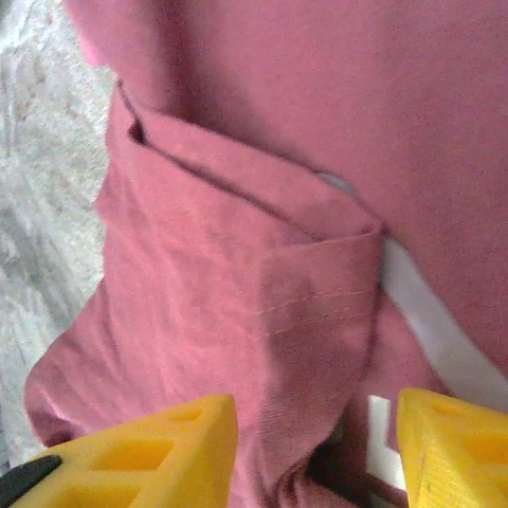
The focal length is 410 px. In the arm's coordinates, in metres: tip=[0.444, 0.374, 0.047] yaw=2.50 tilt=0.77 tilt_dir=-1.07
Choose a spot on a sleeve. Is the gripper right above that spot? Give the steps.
Sleeve: pixel (290, 307)
Spot straight below the gripper: (362, 383)
Gap right in the picture ≈ -0.014 m
Gap up in the picture ≈ 0.020 m
Picture right, in the arm's axes = (cos(yaw), sin(yaw)) = (cos(2.50), sin(2.50)) = (-0.801, 0.598)
Picture up, in the arm's axes = (-sin(yaw), cos(yaw)) = (-0.598, -0.801)
Move = gap right × picture right + gap up × picture up = -0.014 × (-0.801, 0.598) + 0.020 × (-0.598, -0.801) = (-0.001, -0.024) m
Goal = tip + move = (0.444, 0.374) + (-0.001, -0.024) = (0.443, 0.350) m
Length of the move = √((-0.001)² + (-0.024)²) = 0.024 m
Lined up (within 0.02 m)? 0.024 ≥ 0.02, so no
